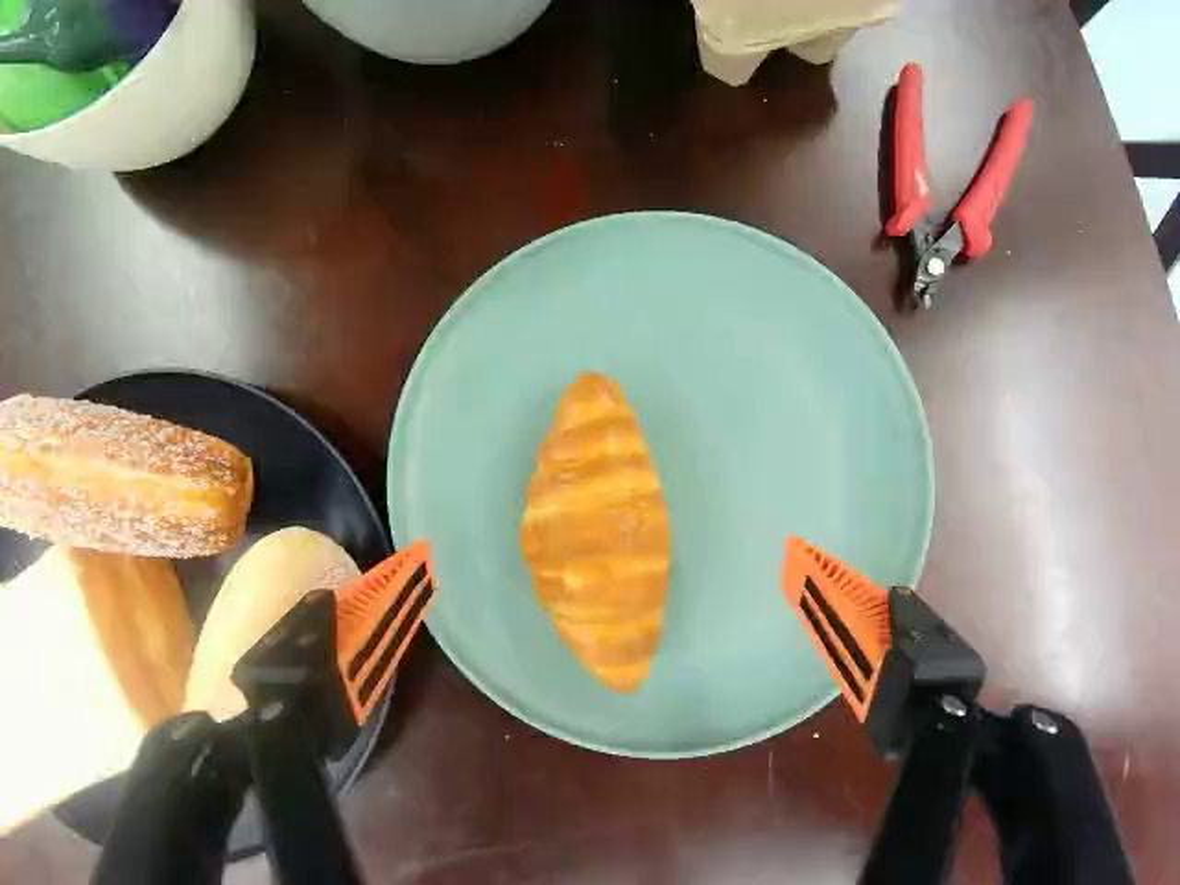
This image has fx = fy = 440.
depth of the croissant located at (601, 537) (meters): 0.180
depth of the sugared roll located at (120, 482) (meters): 0.180
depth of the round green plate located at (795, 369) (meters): 0.219
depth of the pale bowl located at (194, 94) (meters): 0.207
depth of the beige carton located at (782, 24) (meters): 0.193
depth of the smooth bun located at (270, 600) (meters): 0.178
